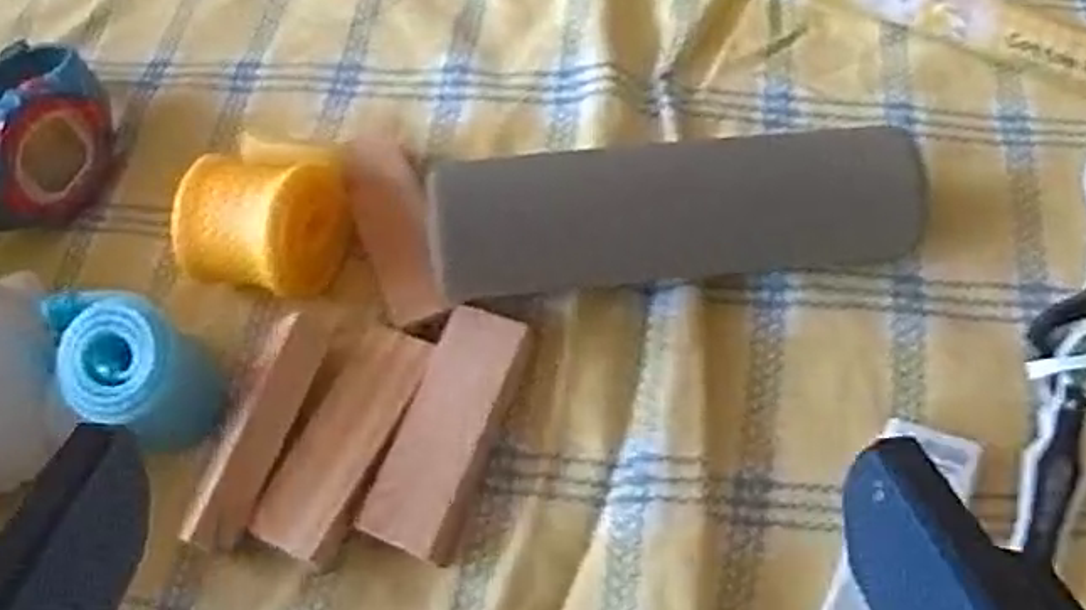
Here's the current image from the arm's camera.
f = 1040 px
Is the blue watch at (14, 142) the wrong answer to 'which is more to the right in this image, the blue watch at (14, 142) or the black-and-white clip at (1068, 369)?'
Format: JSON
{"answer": "yes"}
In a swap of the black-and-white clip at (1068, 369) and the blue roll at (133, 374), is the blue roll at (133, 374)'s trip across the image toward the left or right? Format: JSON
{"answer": "right"}
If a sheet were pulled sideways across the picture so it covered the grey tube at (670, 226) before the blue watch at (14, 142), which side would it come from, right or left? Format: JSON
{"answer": "right"}
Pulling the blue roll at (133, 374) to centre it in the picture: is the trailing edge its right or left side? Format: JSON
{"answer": "left"}
